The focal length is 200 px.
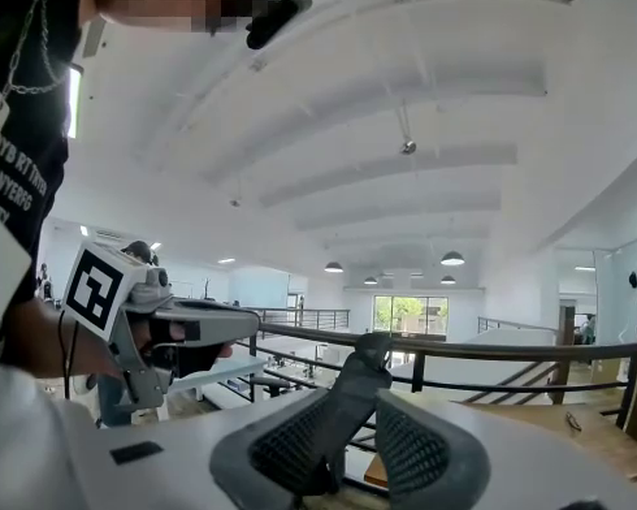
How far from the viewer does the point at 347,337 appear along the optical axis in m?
1.12

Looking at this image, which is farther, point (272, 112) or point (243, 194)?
point (243, 194)

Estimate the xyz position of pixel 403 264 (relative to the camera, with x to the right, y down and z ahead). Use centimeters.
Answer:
(280.4, 27.4, 612.0)

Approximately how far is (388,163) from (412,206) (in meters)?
1.46

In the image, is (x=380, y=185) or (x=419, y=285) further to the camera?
(x=419, y=285)

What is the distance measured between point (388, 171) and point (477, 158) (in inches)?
62.98

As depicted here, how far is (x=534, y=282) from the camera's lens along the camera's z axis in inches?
81.27

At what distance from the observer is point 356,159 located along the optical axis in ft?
10.95

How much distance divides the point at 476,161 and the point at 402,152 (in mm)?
1871

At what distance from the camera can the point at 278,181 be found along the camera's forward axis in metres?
4.16

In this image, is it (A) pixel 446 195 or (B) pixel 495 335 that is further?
(A) pixel 446 195

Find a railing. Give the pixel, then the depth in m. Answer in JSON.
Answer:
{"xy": [512, 353], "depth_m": 0.585}

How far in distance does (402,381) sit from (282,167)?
3849 millimetres

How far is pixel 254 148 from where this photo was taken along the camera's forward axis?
10.489 ft

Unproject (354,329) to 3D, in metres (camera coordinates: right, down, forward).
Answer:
(1.168, 2.526, 6.247)

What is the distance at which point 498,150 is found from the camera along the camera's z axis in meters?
2.29

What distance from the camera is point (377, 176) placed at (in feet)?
11.67

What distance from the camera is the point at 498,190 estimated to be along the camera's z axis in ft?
9.92
